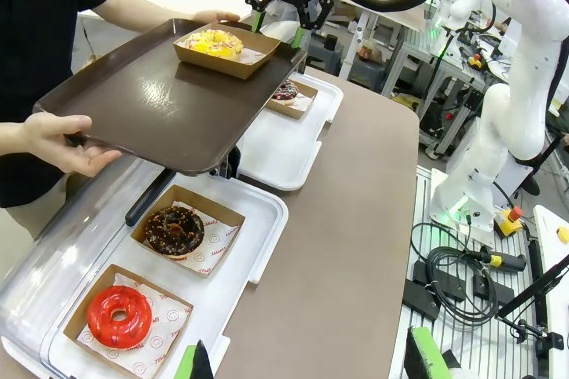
Question: If you index the photo as a matrix with rows counted from the top, does the chocolate donut located at (174, 231) sit in an earlier row than the red-glazed donut located at (119, 334)?
Options: no | yes
Answer: yes

Question: If the camera swivels sideways, in which direction, right or left, is the red-glazed donut located at (119, 334) lost before it is ever centred?
Options: left | right
Answer: right

Question: Zoomed in at the top of this image and scrolling down, which of the red-glazed donut located at (119, 334) or the chocolate donut located at (174, 231) comes into view first?
Options: the chocolate donut | the red-glazed donut
Answer: the chocolate donut

